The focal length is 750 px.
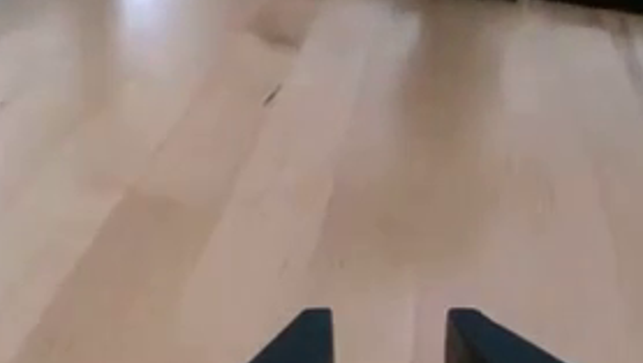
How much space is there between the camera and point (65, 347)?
269 millimetres

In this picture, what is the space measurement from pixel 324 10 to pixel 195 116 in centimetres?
22.6

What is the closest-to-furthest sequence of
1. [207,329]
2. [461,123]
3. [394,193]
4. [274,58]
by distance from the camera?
[207,329], [394,193], [461,123], [274,58]

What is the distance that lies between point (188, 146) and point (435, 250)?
5.80 inches

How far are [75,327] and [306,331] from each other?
0.21 metres

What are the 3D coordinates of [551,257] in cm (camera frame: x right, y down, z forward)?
(11.0, 3.7, 35.3)

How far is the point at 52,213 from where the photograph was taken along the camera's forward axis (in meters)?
0.34

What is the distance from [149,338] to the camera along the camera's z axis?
0.913 ft

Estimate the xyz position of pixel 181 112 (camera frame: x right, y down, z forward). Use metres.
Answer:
(-0.081, -0.040, 0.440)

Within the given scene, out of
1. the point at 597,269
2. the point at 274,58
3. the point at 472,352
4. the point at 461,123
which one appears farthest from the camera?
the point at 274,58

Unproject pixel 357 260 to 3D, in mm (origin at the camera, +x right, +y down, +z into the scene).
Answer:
(16, 36, 334)

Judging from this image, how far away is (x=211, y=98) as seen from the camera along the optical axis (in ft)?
1.51

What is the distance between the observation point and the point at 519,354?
3.37 inches

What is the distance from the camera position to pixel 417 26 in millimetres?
615

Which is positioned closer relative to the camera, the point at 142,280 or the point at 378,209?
the point at 142,280

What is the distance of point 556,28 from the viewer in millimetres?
650

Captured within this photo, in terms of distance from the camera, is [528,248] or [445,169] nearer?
[528,248]

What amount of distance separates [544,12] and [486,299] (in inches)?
17.29

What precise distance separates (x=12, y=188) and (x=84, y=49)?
0.17m

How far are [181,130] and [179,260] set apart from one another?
11.9 cm

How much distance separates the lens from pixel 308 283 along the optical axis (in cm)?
31.7

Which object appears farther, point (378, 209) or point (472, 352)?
point (378, 209)

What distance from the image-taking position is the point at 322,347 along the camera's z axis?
0.09m
